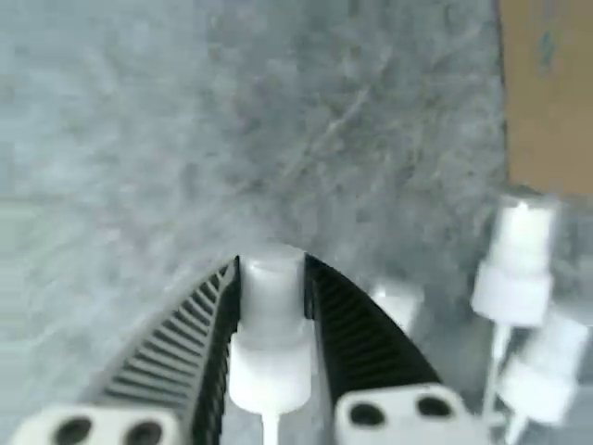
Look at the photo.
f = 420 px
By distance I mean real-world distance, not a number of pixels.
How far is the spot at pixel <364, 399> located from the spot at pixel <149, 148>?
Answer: around 102 millimetres
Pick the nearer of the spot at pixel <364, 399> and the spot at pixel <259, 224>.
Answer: the spot at pixel <364, 399>
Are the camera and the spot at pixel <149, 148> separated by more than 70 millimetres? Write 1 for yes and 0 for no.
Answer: 1
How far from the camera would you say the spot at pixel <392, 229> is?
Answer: around 138 millimetres
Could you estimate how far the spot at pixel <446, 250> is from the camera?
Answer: around 139 millimetres
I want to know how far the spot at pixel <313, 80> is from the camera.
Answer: around 128 millimetres
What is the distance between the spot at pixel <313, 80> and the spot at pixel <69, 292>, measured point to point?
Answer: around 113 millimetres
